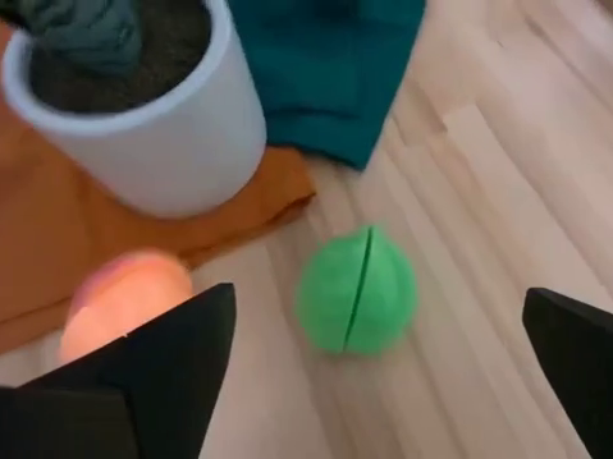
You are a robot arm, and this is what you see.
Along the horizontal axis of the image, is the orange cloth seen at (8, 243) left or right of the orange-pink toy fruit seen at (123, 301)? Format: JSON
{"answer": "left"}
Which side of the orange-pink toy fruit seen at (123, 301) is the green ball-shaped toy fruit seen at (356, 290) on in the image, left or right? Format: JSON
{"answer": "right"}
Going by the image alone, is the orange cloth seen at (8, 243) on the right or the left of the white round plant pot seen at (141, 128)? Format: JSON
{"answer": "left"}
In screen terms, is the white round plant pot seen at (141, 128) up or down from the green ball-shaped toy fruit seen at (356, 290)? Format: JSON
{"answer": "up"}
